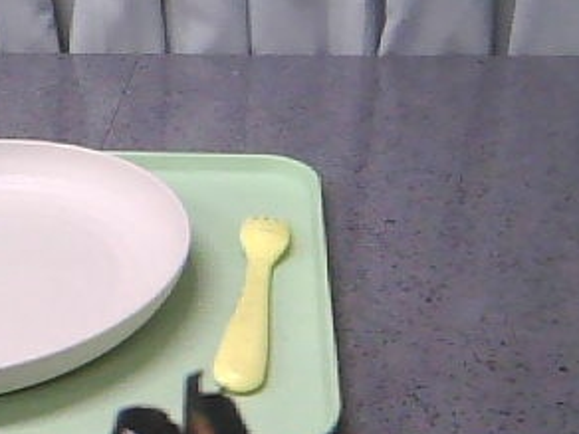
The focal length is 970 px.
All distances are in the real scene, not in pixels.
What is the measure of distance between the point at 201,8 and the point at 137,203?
323 mm

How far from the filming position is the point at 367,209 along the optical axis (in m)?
0.567

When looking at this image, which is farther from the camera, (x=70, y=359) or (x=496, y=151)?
(x=496, y=151)

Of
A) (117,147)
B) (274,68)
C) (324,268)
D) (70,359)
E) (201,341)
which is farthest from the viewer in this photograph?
(274,68)

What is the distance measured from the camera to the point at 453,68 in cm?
78.1

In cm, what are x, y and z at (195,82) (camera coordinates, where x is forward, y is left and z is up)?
(74.5, 7.2, 10.3)

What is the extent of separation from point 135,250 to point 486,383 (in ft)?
0.589

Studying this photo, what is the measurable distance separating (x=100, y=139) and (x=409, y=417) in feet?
1.066

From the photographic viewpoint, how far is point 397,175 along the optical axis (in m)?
0.608

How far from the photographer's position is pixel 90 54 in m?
0.805

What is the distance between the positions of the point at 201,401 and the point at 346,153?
1.731 feet

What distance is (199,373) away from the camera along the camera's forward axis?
407mm

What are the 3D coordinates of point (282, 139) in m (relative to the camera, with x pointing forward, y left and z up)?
(0.653, 0.005, 0.051)

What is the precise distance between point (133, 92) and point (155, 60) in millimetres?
73

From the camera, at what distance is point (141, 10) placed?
0.793 metres

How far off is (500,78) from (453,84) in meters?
0.040

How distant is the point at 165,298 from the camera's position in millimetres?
434

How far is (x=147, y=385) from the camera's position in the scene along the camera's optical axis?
0.411 meters

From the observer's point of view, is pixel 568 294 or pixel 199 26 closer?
pixel 568 294

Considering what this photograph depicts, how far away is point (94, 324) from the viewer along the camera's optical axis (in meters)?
0.446

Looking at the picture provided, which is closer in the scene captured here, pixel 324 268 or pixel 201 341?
pixel 201 341

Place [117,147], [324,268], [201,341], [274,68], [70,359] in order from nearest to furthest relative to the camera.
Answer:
[70,359]
[201,341]
[324,268]
[117,147]
[274,68]

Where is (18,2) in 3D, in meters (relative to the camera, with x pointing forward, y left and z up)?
(0.785, 0.222, 0.177)
